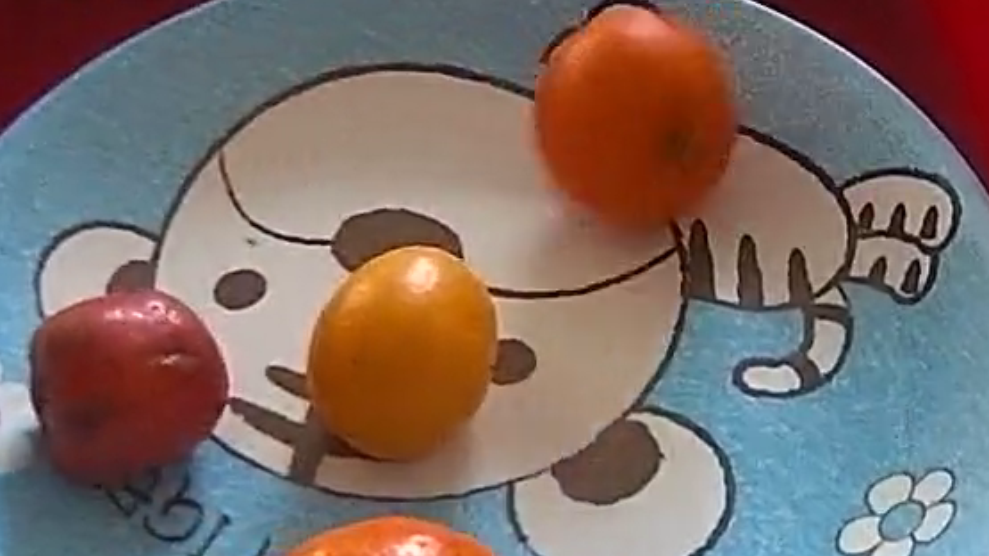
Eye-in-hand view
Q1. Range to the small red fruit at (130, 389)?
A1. Looks like 219 mm.

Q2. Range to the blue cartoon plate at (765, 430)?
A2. Looks like 230 mm.

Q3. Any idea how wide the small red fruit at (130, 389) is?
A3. 34 mm or so.

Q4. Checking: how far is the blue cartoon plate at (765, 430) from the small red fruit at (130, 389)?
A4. Around 111 mm.

